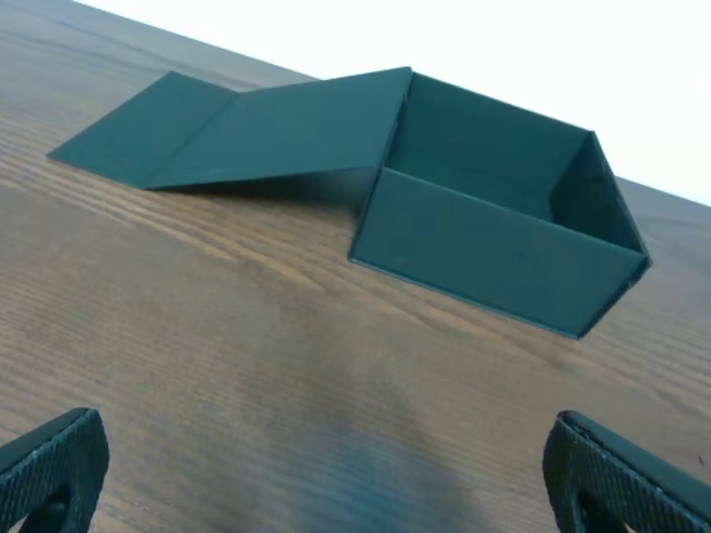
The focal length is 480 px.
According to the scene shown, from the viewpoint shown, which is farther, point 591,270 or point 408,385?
point 591,270

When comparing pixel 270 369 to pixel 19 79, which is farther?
pixel 19 79

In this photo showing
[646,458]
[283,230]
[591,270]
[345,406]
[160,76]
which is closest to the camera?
[646,458]

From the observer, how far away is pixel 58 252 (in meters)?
0.285

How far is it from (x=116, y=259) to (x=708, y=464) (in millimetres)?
389

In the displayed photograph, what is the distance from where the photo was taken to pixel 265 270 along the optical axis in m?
0.324

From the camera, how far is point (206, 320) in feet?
0.919

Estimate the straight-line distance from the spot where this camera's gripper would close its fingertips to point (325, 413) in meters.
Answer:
0.170

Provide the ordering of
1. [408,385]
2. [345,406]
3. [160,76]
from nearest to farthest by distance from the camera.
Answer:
[345,406] < [408,385] < [160,76]

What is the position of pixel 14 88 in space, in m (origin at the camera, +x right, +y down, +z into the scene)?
(-0.301, -0.157, 0.399)

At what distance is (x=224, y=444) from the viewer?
0.231 metres

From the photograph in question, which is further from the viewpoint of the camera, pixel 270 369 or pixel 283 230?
pixel 283 230

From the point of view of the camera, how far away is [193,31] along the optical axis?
1.941 feet

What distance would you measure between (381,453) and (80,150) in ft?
1.040

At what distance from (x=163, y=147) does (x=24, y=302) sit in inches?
7.36

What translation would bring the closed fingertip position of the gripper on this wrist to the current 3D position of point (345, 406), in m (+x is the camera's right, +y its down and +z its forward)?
(0.002, 0.043, 0.170)

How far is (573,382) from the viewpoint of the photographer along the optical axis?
328mm

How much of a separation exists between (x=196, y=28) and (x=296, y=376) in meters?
0.509

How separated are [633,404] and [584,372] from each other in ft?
0.113

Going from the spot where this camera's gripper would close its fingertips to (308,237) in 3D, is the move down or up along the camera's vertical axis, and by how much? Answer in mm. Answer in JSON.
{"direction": "up", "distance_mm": 56}

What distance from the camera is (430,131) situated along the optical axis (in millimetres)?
483

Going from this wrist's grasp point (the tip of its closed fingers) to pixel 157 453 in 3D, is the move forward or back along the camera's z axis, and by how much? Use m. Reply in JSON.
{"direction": "forward", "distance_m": 0.123}

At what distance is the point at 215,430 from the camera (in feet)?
0.768

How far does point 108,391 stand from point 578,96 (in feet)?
1.881

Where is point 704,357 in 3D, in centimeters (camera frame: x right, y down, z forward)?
(26.7, 7.0, 38.6)

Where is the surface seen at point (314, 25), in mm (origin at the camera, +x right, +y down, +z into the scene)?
(-50, -287, 569)

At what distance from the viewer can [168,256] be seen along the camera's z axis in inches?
12.15
